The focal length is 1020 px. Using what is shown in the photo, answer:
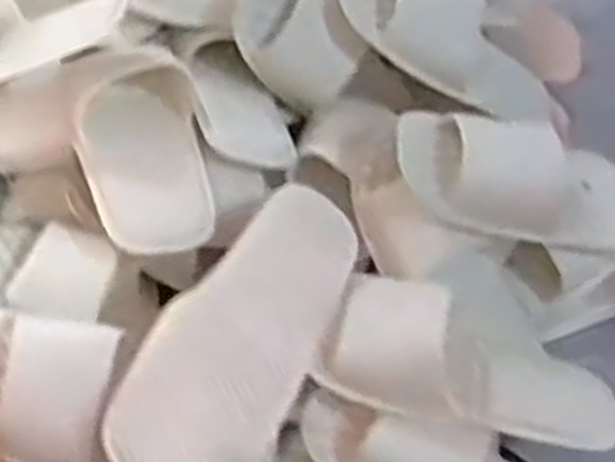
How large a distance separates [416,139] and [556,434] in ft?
0.71

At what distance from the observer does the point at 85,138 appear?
73.1cm

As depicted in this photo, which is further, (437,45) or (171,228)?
(437,45)

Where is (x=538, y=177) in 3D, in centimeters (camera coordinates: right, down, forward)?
(16.2, -3.9, 75.7)

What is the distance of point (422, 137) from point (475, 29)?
135mm

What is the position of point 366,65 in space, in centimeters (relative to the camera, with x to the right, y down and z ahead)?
(4.5, -12.9, 80.2)

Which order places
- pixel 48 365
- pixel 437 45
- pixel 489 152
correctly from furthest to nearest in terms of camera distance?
pixel 437 45, pixel 489 152, pixel 48 365

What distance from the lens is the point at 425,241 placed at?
0.76 metres

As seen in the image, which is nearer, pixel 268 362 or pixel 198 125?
pixel 268 362

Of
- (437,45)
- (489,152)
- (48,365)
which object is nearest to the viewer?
(48,365)

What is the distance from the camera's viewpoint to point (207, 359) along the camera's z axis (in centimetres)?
67.9

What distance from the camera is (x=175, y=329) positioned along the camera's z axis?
674 millimetres

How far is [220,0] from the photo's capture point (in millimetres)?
788

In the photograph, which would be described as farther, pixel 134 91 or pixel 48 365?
pixel 134 91

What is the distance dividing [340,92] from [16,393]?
0.35 m

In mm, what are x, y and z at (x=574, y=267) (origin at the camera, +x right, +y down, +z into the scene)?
(210, 28, 861)

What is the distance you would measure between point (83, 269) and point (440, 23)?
1.169 feet

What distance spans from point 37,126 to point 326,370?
306mm

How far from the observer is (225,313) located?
2.250 feet

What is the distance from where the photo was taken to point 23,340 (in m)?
0.66

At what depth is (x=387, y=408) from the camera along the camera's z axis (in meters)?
0.69

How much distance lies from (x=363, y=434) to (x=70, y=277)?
227 millimetres

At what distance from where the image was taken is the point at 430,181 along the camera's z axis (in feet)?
2.41
